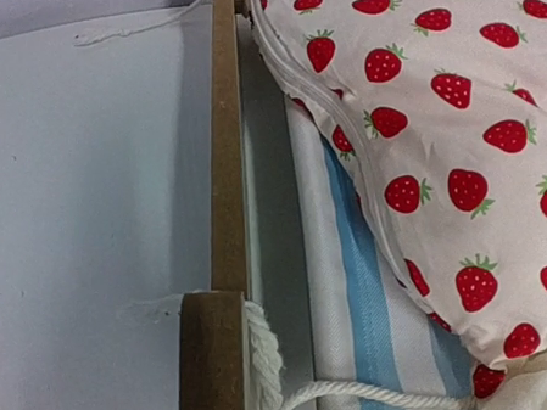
camera depth of point (303, 396) (cm)	15.1
point (351, 181) z-depth (cm)	19.9
farther of point (297, 147) and the low board at (213, 358)	point (297, 147)
nearer the camera, point (123, 201) or point (193, 310)	point (193, 310)
point (123, 226) depth estimate (cm)	24.7
